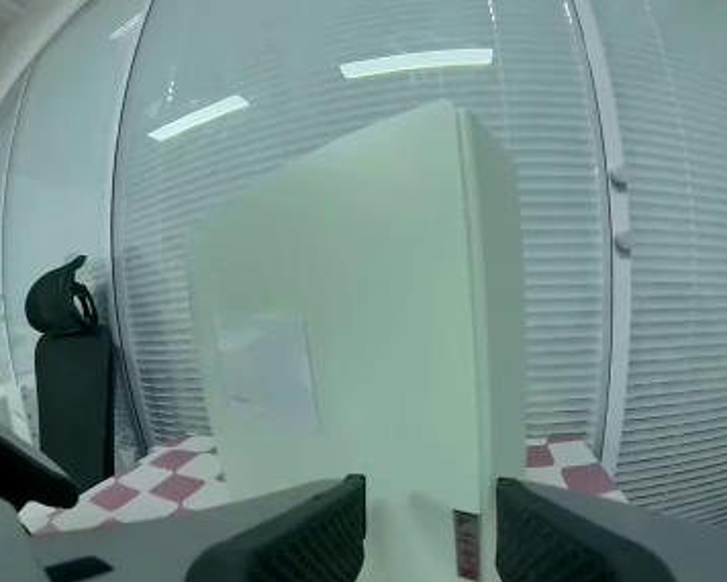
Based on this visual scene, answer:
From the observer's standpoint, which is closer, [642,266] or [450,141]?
[450,141]

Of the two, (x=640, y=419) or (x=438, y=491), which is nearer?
(x=438, y=491)

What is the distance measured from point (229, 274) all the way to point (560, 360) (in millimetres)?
495

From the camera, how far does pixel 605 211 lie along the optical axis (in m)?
0.406

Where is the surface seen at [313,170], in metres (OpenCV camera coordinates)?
(-0.023, -0.053, 0.135)

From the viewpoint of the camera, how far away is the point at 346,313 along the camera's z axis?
12.4cm

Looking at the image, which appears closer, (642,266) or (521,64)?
(642,266)

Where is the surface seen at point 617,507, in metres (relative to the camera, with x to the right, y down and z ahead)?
(0.069, 0.061, 0.055)

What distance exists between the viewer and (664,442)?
0.359 metres

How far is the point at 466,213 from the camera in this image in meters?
0.098

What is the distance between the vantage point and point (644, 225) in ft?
1.248

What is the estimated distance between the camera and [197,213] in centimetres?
63.7

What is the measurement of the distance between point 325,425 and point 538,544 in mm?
97

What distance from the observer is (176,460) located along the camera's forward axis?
502mm

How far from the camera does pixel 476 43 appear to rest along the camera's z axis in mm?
468

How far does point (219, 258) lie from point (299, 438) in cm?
11.0

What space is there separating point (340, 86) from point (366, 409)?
606 mm

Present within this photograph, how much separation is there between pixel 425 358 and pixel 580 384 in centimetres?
48.6

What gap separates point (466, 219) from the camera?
0.321ft

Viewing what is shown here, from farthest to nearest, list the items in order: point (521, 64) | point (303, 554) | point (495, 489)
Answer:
point (521, 64), point (495, 489), point (303, 554)

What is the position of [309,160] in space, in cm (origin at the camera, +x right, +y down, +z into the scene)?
(-2.5, -5.8, 13.7)

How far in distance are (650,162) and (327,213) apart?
0.583 meters

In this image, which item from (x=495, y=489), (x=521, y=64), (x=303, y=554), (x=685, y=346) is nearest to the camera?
(x=303, y=554)
